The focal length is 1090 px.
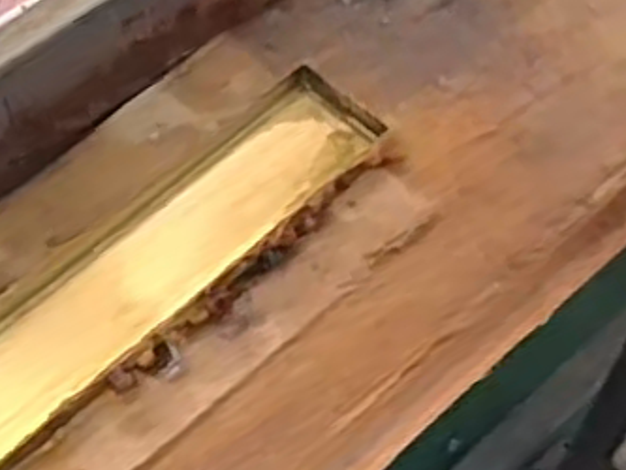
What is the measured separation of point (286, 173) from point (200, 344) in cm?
9.2

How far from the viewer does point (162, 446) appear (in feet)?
1.463

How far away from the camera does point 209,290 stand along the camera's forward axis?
1.530 ft

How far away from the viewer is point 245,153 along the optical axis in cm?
50.6

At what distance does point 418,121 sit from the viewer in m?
0.528

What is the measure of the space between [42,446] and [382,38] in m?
0.263

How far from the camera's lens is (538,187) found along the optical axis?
0.511 m

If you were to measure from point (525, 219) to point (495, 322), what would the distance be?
0.162 ft

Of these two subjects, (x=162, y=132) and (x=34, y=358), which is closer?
(x=34, y=358)

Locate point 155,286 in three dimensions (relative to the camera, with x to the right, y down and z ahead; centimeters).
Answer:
(-7.0, 2.3, 47.7)

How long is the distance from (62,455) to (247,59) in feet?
0.716

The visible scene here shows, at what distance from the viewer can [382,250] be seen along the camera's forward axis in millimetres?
486

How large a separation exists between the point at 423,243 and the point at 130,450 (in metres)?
0.157

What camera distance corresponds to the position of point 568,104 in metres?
0.533

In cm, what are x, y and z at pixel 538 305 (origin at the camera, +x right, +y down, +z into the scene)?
(10.1, 3.2, 50.5)

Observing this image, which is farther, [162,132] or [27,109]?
[162,132]

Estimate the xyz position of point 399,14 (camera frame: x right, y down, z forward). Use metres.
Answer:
(0.044, -0.114, 0.565)

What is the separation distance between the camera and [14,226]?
1.630ft

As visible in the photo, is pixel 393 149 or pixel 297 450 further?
pixel 393 149

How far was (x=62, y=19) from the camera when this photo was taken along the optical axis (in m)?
0.452

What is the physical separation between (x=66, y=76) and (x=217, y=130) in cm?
7.5
